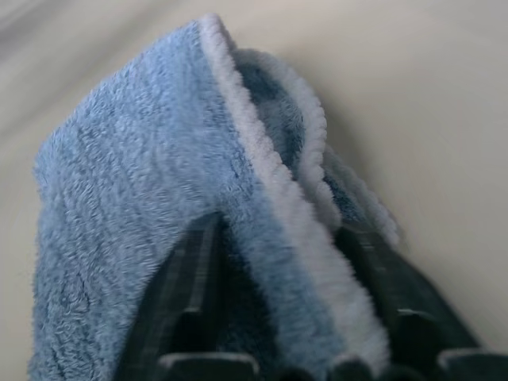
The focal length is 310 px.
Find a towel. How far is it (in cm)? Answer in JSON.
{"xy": [207, 126], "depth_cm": 9.8}
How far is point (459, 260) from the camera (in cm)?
9.4
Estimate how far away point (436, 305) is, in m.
0.062
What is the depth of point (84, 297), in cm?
9.5
